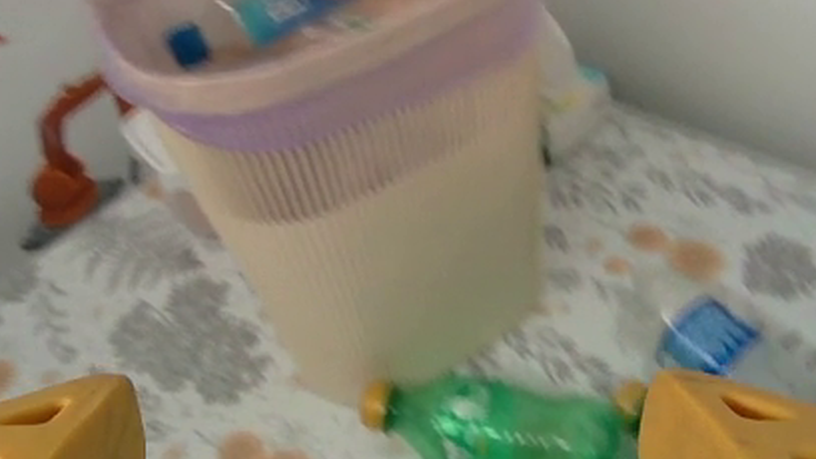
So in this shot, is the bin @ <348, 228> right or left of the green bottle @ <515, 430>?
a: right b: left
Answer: b
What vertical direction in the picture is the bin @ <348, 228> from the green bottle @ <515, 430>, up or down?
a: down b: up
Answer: b
